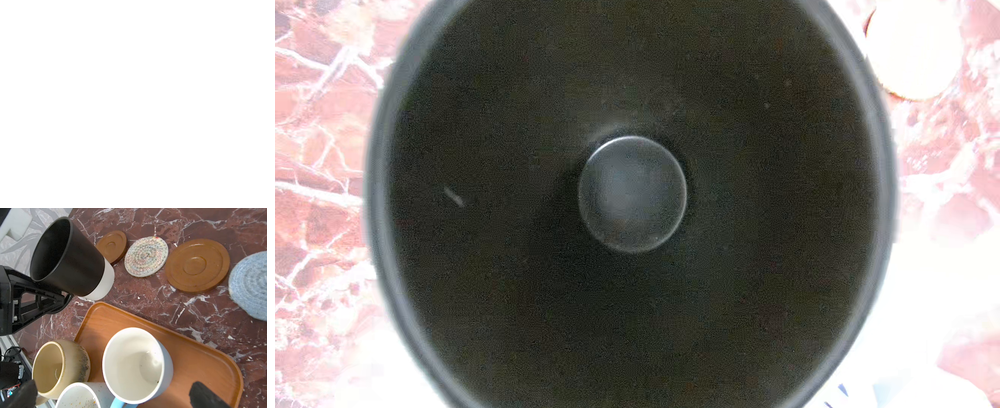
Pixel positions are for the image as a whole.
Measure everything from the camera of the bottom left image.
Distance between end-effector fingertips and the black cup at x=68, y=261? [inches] 5.4 inches
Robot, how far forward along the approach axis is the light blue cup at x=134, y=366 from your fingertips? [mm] 131 millimeters
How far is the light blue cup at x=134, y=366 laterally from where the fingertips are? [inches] right 1.7 inches
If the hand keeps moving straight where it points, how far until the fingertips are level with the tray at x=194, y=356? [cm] 12.2 centimeters
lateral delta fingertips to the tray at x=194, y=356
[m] right 0.137 meters
